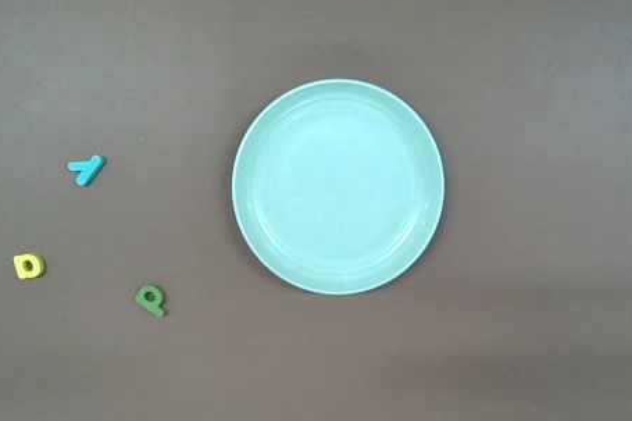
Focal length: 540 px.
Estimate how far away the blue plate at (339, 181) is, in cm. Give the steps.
Physical size ≈ 19.9 cm
Opposite edges: (338, 79), (338, 293)
Size in pixels = 293 - 79 = 214 px
Distance from the camera = focal length · physical size / size in pixels = 540 · 19.9 / 214 = 50.2 cm
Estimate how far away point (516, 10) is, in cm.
49.1
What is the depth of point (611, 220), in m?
0.536
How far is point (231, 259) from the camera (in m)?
0.543
